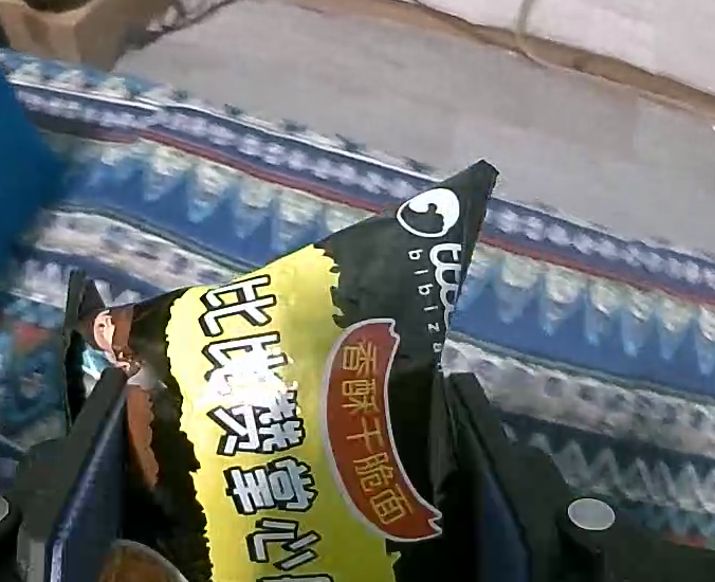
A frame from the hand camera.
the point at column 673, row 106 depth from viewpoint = 863 mm
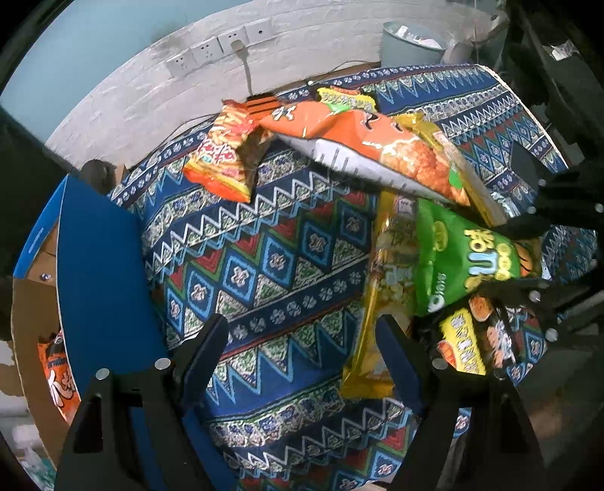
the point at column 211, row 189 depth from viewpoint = 191 mm
